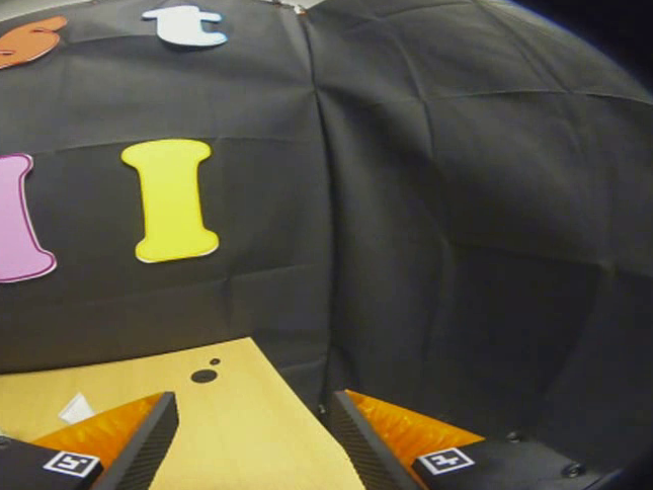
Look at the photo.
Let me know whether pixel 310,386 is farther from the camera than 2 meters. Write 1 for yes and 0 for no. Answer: 0
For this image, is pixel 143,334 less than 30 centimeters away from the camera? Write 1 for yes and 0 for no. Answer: 0
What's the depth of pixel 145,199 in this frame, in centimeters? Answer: That's 48.3 centimeters.
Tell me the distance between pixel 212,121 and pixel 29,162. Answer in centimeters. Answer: It's about 36.4 centimeters.
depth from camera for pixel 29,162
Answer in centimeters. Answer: Estimated at 32.2 centimeters.
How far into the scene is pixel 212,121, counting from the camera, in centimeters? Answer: Approximately 52.2 centimeters.
